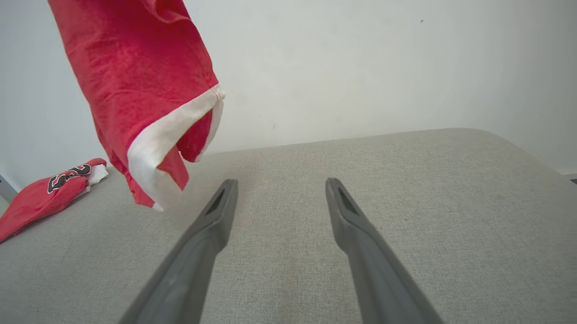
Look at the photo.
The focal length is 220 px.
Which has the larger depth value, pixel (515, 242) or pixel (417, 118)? pixel (417, 118)
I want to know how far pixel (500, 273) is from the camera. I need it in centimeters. roughly 19.3 cm
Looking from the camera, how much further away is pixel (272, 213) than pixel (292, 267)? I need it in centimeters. roughly 6.5 cm
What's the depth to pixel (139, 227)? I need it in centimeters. roughly 32.2 cm
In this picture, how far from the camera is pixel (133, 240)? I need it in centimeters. roughly 30.2 cm
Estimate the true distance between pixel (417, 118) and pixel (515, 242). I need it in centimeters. roughly 42.0 cm
